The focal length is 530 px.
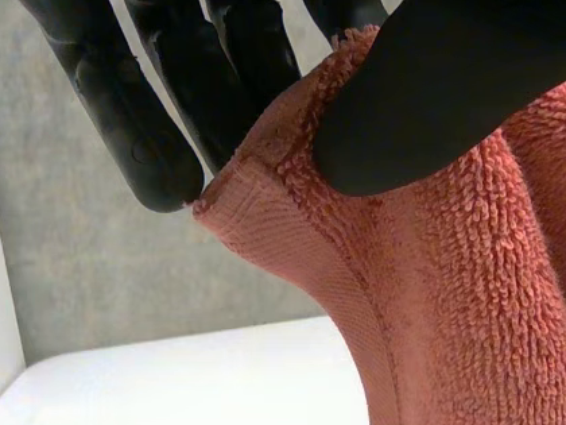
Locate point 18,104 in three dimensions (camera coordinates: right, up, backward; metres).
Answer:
(-0.350, 0.143, -0.711)

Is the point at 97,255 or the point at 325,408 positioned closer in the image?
the point at 325,408

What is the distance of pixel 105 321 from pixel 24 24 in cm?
41.3

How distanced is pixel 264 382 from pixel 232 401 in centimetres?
4.9

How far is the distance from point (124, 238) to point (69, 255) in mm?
79

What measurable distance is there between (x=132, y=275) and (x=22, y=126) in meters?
0.248

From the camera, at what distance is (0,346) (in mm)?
684

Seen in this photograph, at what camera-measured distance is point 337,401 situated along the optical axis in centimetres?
54.9

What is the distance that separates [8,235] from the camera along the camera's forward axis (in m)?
0.735

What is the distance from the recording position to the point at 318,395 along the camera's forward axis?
564 mm

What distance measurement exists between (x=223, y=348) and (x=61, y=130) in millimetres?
365

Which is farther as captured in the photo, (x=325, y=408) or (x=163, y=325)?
(x=163, y=325)

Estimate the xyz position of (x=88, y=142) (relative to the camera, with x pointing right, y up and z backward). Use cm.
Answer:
(-26.3, 9.5, -72.5)

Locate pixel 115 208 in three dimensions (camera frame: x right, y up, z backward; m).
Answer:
(-0.231, 0.006, -0.741)

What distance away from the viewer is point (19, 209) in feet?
2.401

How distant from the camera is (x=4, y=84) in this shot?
2.316 feet

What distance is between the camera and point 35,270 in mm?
745

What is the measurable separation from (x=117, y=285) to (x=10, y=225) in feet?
0.537

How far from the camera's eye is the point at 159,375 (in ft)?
2.156

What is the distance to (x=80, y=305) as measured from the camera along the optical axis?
758 millimetres
